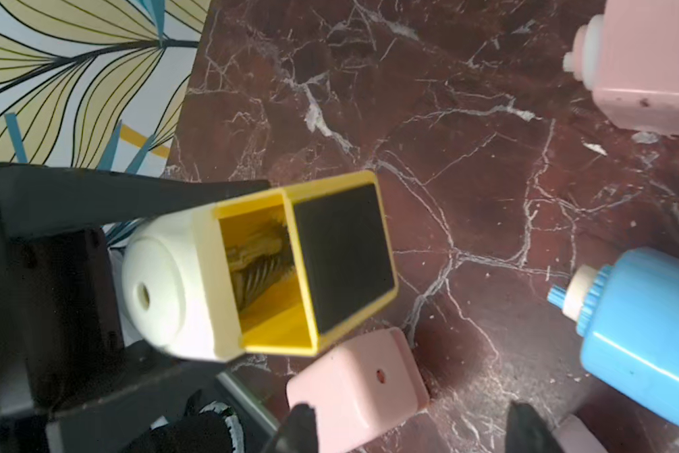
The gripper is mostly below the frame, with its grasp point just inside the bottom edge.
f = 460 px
The yellow pencil sharpener at (x=259, y=273) lies roughly 9.9 centimeters from the fingertips.
